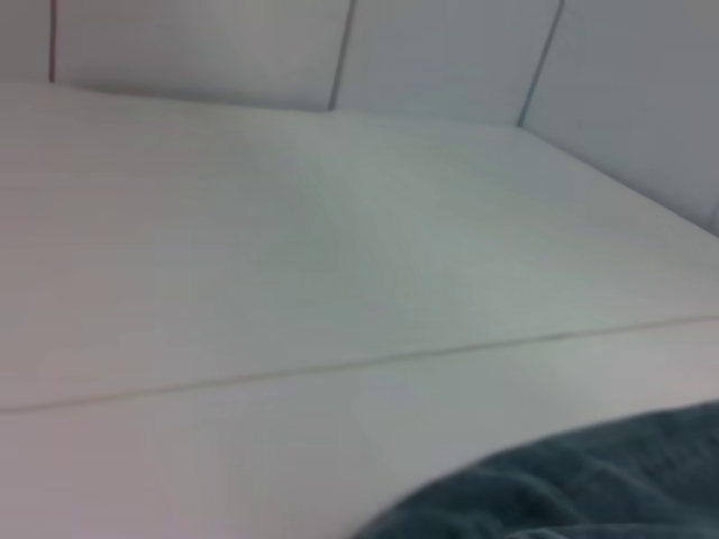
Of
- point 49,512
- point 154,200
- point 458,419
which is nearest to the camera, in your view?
point 49,512

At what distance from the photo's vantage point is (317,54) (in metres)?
0.949

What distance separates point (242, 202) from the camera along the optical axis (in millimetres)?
665

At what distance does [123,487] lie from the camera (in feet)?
1.106

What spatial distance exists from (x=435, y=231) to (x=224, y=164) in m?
0.238

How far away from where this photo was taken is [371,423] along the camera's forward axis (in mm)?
423

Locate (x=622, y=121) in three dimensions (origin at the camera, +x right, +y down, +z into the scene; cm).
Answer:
(42.0, -23.5, 107.0)

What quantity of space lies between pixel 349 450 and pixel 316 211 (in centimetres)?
33.8

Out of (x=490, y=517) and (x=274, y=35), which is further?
(x=274, y=35)

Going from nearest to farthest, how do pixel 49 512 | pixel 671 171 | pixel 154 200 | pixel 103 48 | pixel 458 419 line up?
1. pixel 49 512
2. pixel 458 419
3. pixel 154 200
4. pixel 103 48
5. pixel 671 171

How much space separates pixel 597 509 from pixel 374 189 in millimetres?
470

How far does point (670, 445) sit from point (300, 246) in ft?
1.084

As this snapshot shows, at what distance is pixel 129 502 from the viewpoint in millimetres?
330

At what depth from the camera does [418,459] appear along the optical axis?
405 millimetres

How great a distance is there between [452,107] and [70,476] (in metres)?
0.929

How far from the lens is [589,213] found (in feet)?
2.961

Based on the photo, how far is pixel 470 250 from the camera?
700 mm

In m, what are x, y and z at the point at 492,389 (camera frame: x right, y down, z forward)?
(0.100, 0.083, 0.490)

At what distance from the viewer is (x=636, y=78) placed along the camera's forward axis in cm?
104.4

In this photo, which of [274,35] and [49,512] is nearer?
[49,512]

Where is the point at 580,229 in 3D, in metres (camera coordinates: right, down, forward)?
(0.278, -0.053, 0.839)

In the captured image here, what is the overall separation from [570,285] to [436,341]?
0.728ft
